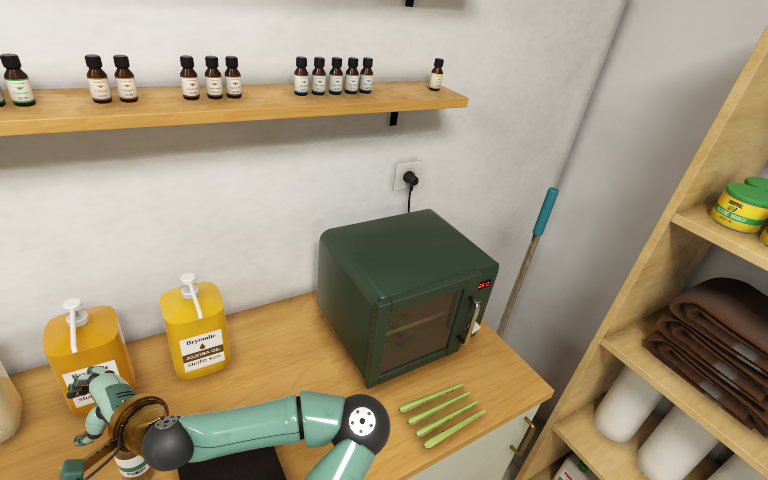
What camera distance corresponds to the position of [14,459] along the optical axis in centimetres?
78.6

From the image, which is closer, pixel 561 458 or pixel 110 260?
pixel 110 260

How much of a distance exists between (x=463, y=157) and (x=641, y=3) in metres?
0.694

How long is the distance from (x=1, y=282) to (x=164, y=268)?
0.282m

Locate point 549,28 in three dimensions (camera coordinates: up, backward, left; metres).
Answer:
(0.593, -1.200, -0.464)

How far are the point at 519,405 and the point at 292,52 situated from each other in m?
0.941

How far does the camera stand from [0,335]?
874 mm

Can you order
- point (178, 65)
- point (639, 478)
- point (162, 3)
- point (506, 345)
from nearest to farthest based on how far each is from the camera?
point (162, 3), point (178, 65), point (506, 345), point (639, 478)

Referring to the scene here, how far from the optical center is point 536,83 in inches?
50.82

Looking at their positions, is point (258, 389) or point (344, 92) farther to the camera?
point (258, 389)

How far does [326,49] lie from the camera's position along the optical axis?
90.7 cm

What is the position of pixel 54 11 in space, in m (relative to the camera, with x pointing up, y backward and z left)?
(0.351, -0.659, 0.507)

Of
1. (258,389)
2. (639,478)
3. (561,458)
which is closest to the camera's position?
(258,389)

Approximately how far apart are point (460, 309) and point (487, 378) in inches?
8.14

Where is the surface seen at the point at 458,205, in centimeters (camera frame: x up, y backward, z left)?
(11.3, -140.7, -24.5)

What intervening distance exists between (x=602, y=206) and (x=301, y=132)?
3.612ft

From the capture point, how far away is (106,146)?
79.2cm

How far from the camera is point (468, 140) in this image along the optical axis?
4.169 ft

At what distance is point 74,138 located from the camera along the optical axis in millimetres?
760

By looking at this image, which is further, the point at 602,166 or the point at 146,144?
the point at 602,166

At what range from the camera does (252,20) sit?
0.806m

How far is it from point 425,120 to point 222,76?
1.736 feet

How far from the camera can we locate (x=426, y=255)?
1.018 m
